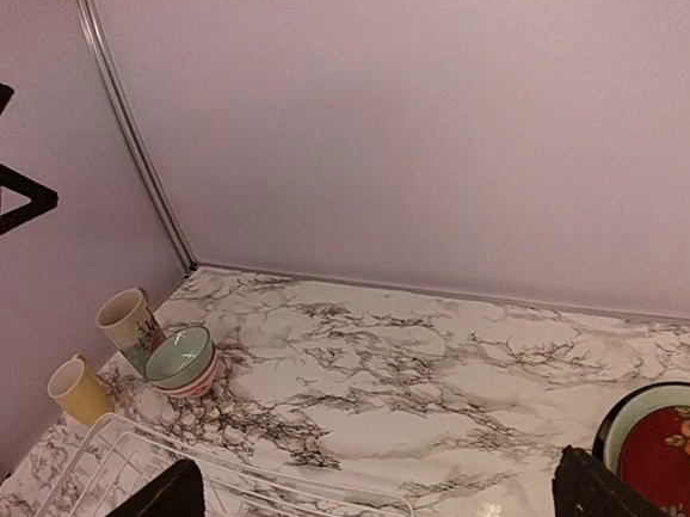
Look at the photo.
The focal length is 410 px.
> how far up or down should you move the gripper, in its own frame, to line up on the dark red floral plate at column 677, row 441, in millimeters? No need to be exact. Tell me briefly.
It's 208 millimetres down in the gripper's frame.
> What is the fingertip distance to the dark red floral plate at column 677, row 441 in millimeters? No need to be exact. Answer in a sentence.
The distance separating the dark red floral plate at column 677, row 441 from the fingertips is 411 millimetres.
